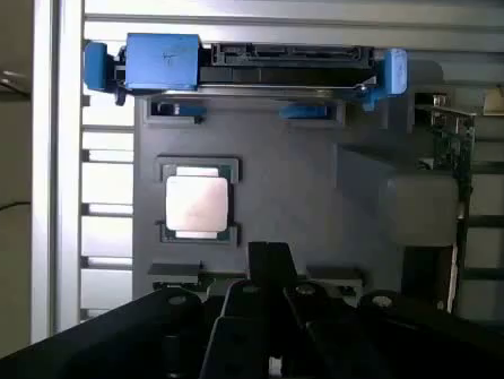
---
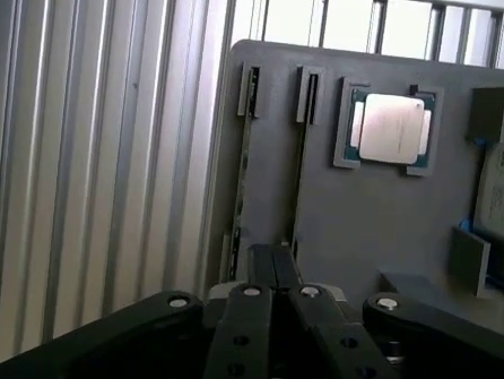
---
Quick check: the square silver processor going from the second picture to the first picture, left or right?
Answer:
left
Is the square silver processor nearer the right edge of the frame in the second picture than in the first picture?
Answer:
yes
